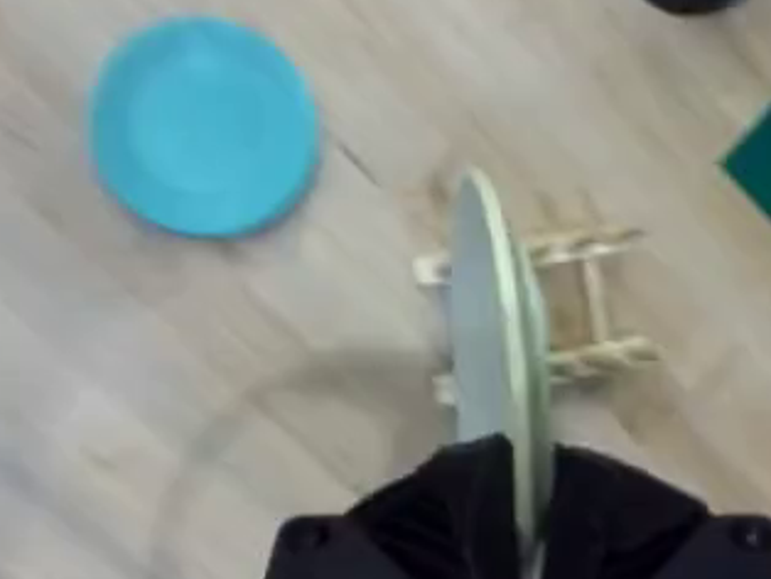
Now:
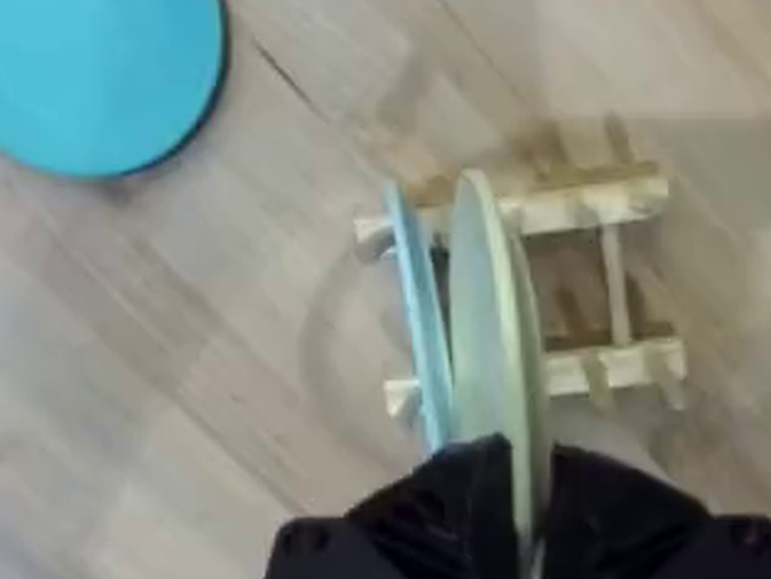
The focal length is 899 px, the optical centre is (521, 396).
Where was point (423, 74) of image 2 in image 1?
[454, 159]
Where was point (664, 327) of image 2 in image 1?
[628, 330]
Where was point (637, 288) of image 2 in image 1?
[609, 303]
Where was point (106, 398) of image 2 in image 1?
[209, 412]
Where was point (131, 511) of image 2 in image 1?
[225, 507]
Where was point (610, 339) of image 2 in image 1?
[592, 339]
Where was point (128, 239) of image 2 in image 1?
[235, 285]
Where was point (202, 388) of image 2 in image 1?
[288, 398]
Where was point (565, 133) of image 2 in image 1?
[554, 200]
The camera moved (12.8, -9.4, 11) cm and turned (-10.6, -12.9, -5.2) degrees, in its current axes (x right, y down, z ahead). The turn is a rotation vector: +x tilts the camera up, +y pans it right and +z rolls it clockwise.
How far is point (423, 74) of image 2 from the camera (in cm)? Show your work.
In image 1: (454, 159)
Lens distortion: small
Corrected for the turn = (454, 159) rotated by (10.6, 12.9, 5.2) degrees = (692, -31)
Disparity in x = 692 − 423 = 269 px
Pixels from centre = 692 − 521 = 171 px
Depth = (focal length × move right − pixels from centre × move ahead) / disparity = (899 × 12.8 − 171 × 11) / 269 = (11507.2 − 1881) / 269 = 9626.2 / 269 = 35.8 cm
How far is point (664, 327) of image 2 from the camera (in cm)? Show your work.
In image 1: (628, 330)
Lens distortion: small
Corrected for the turn = (628, 330) rotated by (10.6, 12.9, 5.2) degrees = (864, 170)
Disparity in x = 864 − 664 = 200 px
Pixels from centre = 864 − 521 = 343 px
Depth = (focal length × move right − pixels from centre × move ahead) / disparity = (899 × 12.8 − 343 × 11) / 200 = (11507.2 − 3773) / 200 = 7734.2 / 200 = 38.7 cm
